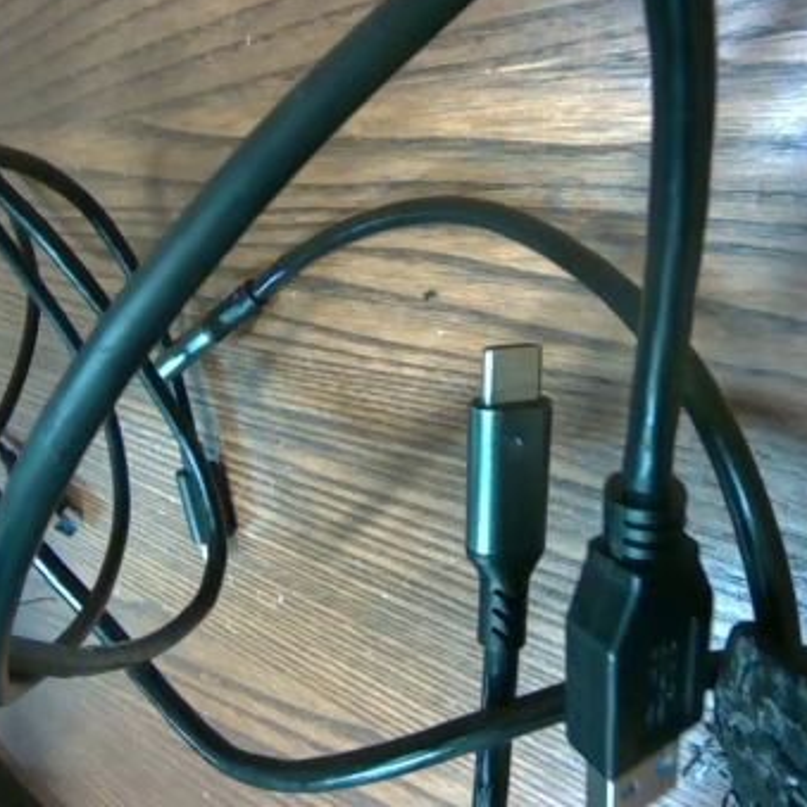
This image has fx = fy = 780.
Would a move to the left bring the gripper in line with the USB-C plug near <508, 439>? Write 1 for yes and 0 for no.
0
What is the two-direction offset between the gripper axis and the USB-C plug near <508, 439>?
Right: 2.1 centimeters, up: 2.2 centimeters.
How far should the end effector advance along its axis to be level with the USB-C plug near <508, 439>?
1.5 centimeters.
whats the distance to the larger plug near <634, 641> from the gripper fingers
3.4 centimeters.
